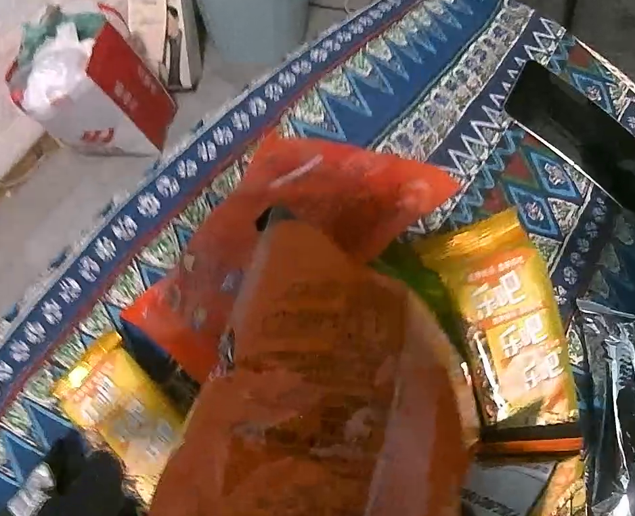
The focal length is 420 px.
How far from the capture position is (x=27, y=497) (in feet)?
0.407

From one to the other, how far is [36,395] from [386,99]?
0.864 ft

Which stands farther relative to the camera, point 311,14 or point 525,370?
point 311,14

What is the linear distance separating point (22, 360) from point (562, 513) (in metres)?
0.261

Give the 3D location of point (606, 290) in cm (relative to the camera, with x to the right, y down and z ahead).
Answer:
(19.0, 0.9, 22.4)

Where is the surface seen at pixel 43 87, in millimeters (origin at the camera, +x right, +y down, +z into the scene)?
(-342, -249, 433)

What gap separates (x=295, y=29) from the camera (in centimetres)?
73.4

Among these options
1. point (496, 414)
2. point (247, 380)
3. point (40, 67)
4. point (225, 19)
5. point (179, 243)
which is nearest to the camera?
point (247, 380)

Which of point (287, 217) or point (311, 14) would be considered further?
point (311, 14)

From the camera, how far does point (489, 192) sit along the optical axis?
9.62 inches

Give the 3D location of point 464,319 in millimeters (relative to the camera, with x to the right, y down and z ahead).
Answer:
(51, 19, 136)

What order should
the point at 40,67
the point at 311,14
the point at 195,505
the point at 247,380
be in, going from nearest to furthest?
the point at 195,505 < the point at 247,380 < the point at 40,67 < the point at 311,14

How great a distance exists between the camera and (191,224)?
205 mm

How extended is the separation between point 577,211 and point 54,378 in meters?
0.330

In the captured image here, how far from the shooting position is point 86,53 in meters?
0.459

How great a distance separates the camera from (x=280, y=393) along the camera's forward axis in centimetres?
8.3

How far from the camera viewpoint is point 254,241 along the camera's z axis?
0.150 metres

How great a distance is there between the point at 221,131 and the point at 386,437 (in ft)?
0.632

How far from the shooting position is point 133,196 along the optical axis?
0.657 ft

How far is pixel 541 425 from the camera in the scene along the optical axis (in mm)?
126

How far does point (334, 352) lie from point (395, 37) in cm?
25.7

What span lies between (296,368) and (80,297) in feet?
0.489

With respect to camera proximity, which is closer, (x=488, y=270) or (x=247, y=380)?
(x=247, y=380)
